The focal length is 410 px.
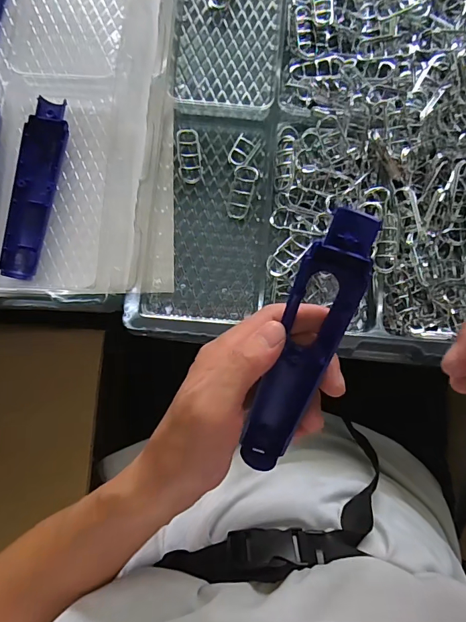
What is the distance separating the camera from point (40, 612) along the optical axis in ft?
0.923

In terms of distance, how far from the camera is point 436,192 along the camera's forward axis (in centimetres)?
35.9

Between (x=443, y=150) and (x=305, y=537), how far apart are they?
0.343 metres

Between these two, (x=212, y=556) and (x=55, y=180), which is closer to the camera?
(x=212, y=556)

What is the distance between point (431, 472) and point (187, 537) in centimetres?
30.5

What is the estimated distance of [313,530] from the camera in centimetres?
31.8

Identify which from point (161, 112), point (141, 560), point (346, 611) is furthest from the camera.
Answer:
point (161, 112)

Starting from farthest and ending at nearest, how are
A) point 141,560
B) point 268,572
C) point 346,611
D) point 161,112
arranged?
point 161,112
point 141,560
point 268,572
point 346,611

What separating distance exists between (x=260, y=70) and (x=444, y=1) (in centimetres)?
19.7

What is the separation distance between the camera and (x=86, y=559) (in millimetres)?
269

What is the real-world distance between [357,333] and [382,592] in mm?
183

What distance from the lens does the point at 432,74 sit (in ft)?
1.208

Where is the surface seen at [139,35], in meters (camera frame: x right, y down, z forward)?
(-0.092, -0.272, 0.400)

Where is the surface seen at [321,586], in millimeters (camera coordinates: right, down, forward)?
(57, 178, 263)

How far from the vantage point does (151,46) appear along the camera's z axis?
0.405 meters

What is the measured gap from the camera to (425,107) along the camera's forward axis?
359 mm

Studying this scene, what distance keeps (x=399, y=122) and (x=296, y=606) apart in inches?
15.08

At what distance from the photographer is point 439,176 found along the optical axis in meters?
0.358

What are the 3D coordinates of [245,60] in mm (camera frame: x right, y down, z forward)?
(12, -252, 408)

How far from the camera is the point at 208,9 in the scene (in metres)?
0.413

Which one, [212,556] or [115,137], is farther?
[115,137]
